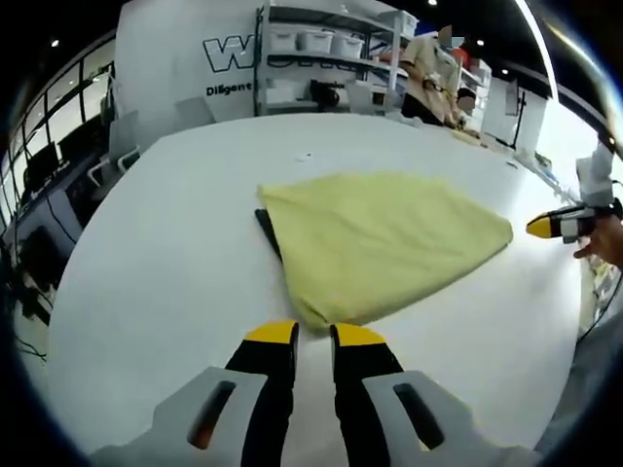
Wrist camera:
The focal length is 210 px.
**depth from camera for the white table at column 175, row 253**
~0.184 meters.

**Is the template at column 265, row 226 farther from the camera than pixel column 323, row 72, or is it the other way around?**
Pixel column 323, row 72.

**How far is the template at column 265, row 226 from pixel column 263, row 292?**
~0.079 meters.

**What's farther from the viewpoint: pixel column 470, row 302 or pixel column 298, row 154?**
Pixel column 298, row 154.

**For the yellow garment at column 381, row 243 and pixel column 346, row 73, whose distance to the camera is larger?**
Pixel column 346, row 73.

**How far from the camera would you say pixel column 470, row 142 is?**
~0.900 meters.

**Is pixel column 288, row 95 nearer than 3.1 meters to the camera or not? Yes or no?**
Yes.

